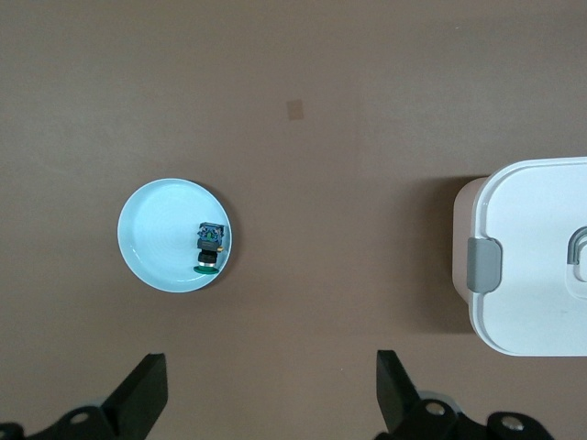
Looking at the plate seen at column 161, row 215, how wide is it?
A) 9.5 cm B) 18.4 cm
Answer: B) 18.4 cm
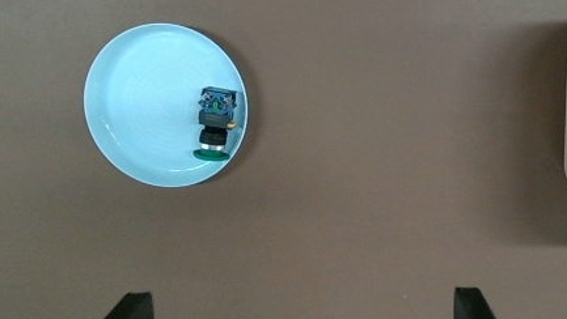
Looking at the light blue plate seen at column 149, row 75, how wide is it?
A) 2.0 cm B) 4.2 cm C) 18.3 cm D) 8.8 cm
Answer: C) 18.3 cm
